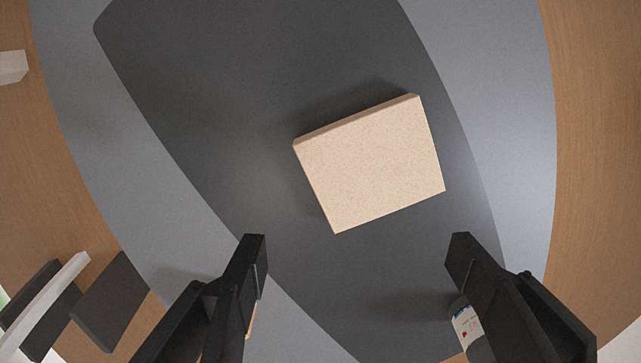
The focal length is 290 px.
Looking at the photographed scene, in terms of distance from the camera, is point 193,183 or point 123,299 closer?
point 193,183

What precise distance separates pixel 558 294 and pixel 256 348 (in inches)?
99.77

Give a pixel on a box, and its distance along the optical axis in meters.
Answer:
(371, 162), 0.225 meters

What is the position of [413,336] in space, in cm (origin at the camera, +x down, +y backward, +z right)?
(21.5, -34.5, 13.0)

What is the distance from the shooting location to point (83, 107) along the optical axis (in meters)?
0.223

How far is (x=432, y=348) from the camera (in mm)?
360

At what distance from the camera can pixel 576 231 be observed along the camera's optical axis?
1.417m

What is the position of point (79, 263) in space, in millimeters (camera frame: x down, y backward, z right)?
(543, -1371, -1595)

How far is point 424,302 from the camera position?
0.318m

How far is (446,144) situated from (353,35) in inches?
4.95

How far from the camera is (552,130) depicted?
9.22 inches

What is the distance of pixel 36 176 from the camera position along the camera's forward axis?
4.096 ft

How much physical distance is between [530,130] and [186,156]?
0.340 meters

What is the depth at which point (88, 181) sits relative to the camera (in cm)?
25.5

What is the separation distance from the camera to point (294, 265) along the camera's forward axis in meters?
0.292

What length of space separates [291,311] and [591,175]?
79.55 inches

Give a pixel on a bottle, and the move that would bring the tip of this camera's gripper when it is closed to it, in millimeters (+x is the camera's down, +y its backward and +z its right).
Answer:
[470, 332], offset (135, -111, 151)

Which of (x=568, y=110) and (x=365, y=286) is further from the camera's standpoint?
(x=568, y=110)

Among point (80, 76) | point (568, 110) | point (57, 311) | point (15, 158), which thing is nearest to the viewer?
point (80, 76)
